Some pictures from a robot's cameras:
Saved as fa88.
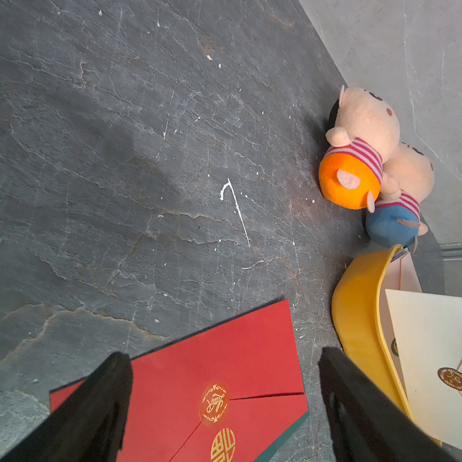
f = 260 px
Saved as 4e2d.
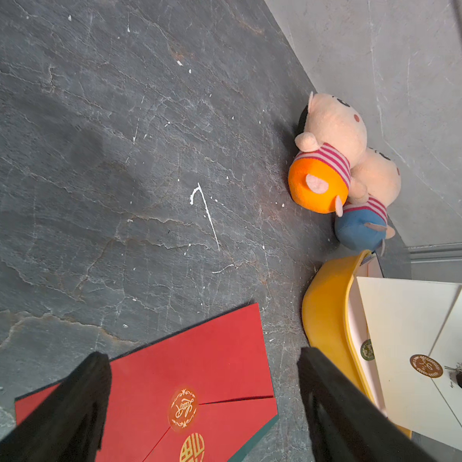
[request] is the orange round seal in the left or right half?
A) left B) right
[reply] B
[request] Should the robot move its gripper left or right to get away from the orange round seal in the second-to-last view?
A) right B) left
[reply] B
